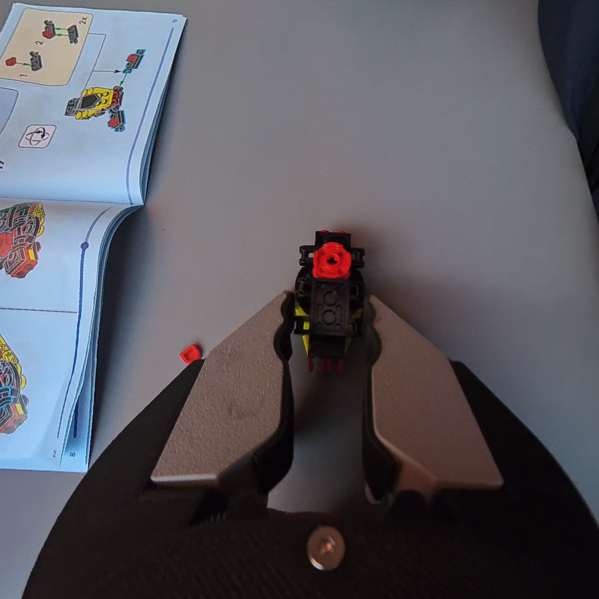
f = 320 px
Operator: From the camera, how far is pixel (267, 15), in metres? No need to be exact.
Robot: 0.22 m
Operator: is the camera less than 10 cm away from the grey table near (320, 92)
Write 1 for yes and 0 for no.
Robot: 0
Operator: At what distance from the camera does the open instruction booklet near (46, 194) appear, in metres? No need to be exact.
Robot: 0.18 m
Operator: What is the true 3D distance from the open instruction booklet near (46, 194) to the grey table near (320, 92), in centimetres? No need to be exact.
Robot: 16 cm
